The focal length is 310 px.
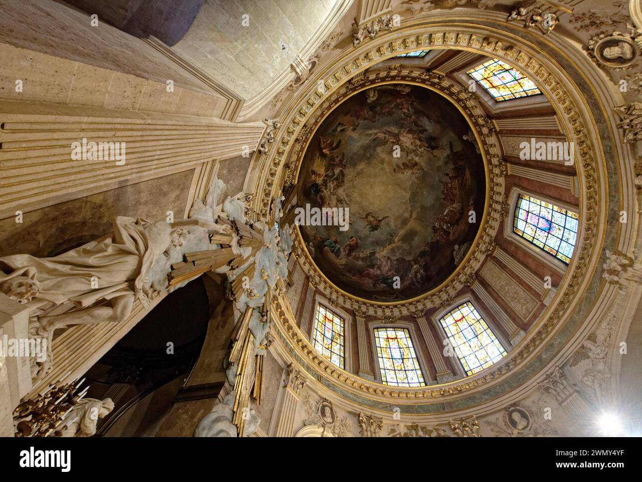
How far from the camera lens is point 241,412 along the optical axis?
5.75 metres

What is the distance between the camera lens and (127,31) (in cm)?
417

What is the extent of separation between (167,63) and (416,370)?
12259 millimetres

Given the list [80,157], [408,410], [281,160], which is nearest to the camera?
[80,157]

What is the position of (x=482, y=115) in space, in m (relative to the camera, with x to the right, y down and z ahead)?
(6.17, -4.80, 11.98)

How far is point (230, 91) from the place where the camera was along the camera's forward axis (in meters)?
4.94

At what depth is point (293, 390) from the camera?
27.7 feet

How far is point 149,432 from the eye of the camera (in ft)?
19.2

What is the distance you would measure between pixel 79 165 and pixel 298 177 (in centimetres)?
972

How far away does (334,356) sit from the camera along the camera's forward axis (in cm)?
1148

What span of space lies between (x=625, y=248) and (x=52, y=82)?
11.6 m

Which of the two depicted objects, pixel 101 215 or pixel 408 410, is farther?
pixel 408 410

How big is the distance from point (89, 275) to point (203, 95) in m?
2.79

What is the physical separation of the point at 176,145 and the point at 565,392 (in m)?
11.3

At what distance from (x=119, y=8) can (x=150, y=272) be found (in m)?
3.42

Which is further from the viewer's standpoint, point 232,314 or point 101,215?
point 232,314

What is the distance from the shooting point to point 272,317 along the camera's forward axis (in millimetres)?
8761

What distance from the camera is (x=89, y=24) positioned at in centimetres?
358

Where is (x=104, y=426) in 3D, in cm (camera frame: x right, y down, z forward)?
(-408, 349, 594)

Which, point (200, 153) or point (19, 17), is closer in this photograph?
point (19, 17)

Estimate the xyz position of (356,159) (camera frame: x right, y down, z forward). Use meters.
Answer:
(1.71, -3.94, 15.22)

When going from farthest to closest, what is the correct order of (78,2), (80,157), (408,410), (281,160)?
1. (408,410)
2. (281,160)
3. (78,2)
4. (80,157)

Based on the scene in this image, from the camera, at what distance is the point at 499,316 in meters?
11.5
